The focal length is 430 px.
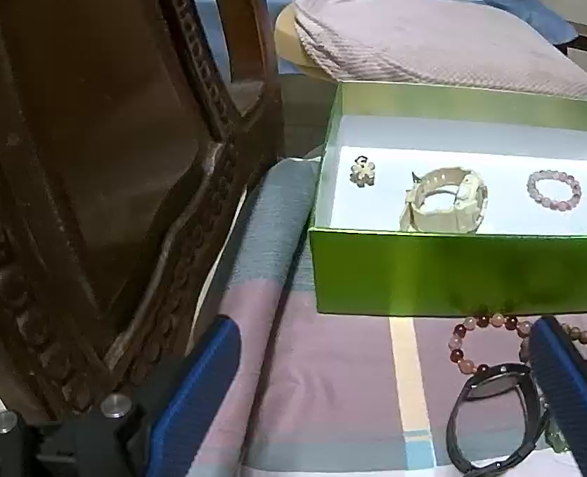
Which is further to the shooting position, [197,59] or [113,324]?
[197,59]

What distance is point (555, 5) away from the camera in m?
0.86

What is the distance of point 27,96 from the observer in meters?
0.11

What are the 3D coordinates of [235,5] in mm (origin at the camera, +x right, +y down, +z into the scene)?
(-48, -164, 278)

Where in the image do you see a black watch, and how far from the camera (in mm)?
[495, 422], 205 mm

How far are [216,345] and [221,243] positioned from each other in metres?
0.14

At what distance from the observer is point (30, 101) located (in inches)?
4.30

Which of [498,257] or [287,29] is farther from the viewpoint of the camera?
[287,29]

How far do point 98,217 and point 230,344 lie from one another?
0.07 m

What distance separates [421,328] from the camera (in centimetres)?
26.0

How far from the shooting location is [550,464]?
179 mm

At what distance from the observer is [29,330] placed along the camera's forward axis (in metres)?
0.11

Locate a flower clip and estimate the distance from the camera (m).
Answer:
(364, 169), 0.365 m

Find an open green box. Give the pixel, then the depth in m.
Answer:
(495,273), 0.229 m

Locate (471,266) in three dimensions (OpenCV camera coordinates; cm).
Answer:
(9.9, 1.7, 22.8)

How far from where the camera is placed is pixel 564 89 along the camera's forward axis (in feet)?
1.20

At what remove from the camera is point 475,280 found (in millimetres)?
235

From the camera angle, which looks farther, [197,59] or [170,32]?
[197,59]

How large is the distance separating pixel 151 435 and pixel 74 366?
0.215ft

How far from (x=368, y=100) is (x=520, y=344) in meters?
0.25
